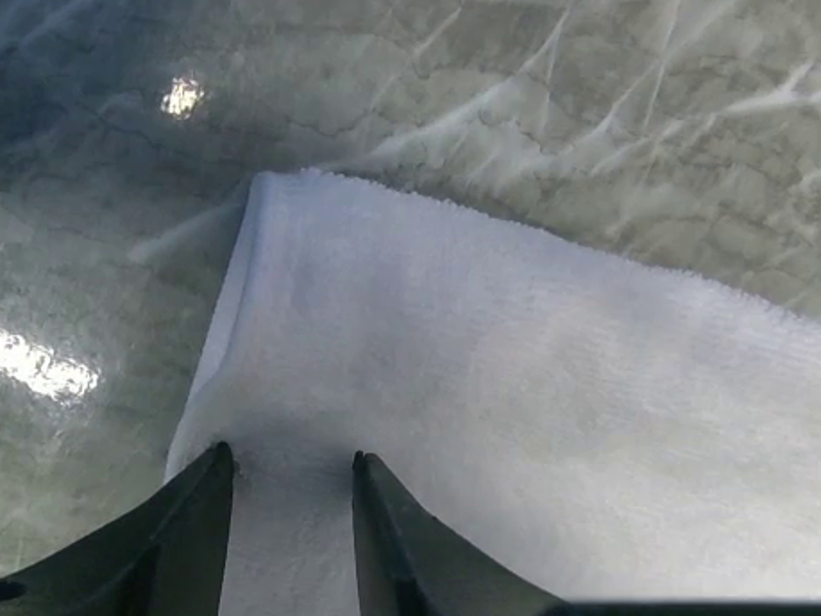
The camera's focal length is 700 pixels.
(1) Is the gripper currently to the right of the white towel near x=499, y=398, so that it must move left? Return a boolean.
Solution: false
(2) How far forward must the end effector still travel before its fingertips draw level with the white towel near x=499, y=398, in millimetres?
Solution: 13 millimeters
